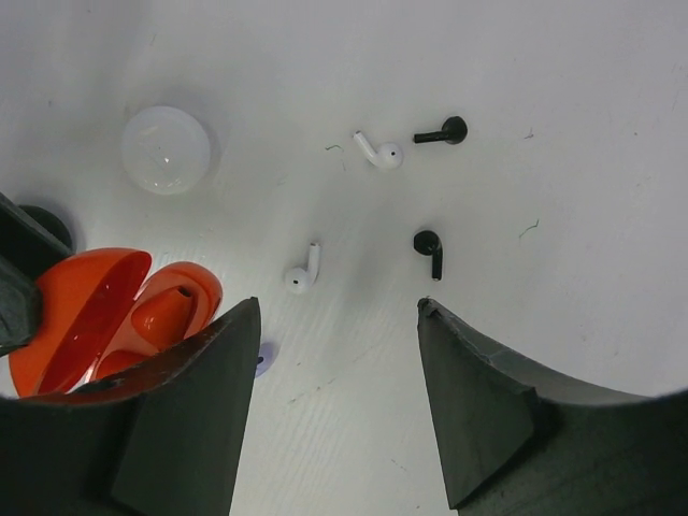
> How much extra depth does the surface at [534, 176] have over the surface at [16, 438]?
22.5 cm.
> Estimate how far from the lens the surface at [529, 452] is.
6.3 cm.
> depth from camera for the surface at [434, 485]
28.0 cm.
